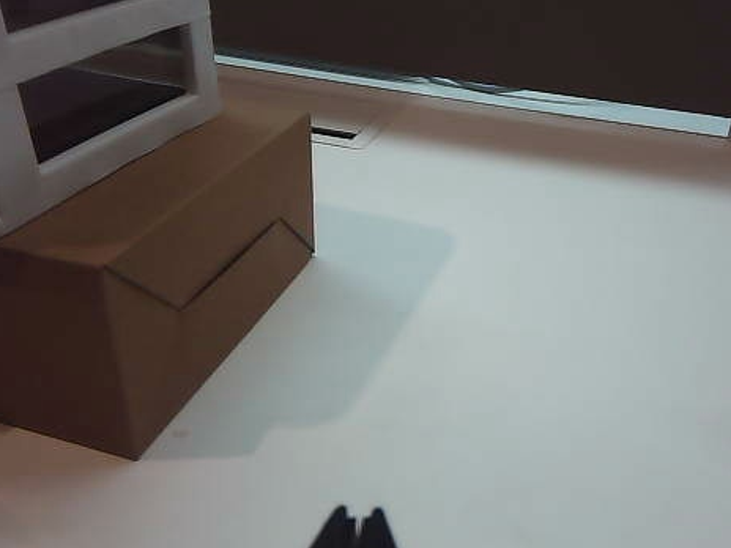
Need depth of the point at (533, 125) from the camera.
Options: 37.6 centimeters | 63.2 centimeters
63.2 centimeters
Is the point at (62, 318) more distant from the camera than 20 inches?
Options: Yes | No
No
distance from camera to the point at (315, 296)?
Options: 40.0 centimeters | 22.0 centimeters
40.0 centimeters
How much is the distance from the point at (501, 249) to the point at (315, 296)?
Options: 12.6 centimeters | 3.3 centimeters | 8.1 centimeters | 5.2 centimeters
12.6 centimeters
